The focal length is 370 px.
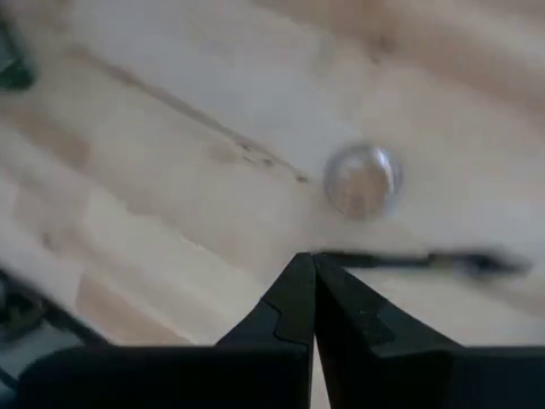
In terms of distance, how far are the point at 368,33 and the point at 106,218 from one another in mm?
256

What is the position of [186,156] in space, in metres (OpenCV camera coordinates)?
(-0.066, -0.037, 0.284)

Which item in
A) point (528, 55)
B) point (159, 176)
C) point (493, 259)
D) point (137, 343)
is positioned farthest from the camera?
point (137, 343)

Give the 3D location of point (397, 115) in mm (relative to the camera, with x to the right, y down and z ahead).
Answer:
(79, -56, 229)

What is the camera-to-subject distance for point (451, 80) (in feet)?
0.71

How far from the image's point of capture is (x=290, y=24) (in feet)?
0.79

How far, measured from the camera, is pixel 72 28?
29.6cm

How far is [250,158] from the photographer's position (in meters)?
0.27

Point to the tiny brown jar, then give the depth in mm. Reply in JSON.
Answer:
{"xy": [362, 180], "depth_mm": 244}

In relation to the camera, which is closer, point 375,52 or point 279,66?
point 375,52

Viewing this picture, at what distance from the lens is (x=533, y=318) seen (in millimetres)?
226

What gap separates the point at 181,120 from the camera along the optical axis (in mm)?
280

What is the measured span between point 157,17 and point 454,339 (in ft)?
1.01

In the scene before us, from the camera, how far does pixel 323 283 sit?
0.08 metres

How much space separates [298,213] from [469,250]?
11.4 centimetres

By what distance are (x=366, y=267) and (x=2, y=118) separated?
348mm

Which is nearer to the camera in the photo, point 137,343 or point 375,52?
point 375,52

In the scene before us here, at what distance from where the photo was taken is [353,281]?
0.279ft
